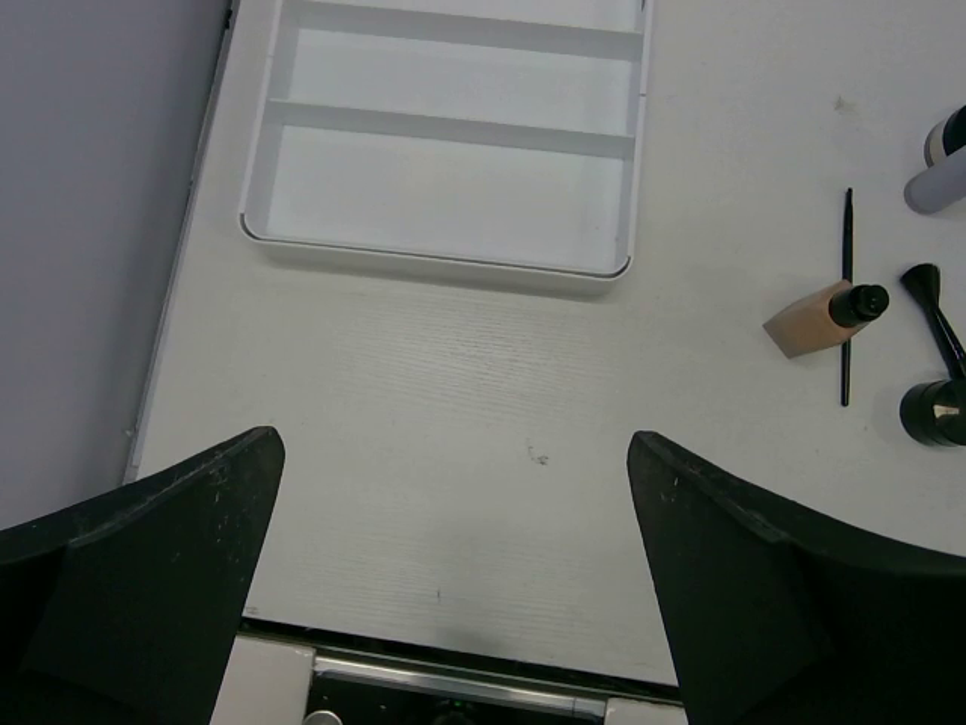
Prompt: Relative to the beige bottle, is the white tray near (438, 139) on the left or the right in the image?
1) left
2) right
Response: 1

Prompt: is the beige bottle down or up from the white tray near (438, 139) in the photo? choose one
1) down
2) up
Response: 1

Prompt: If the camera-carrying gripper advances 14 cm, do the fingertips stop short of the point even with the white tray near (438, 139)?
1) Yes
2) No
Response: 1

